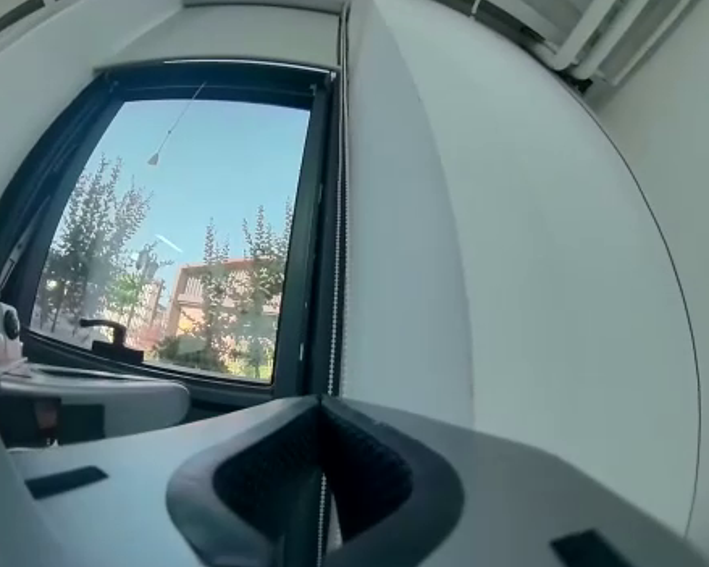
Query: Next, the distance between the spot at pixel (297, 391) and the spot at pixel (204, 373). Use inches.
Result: 7.4
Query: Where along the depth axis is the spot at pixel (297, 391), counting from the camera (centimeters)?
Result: 30.6
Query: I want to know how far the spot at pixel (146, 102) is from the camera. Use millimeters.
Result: 454
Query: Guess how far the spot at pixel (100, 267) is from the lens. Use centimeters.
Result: 34.9
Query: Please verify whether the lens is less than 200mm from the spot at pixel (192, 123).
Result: No.
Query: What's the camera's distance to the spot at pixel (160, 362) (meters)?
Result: 0.352
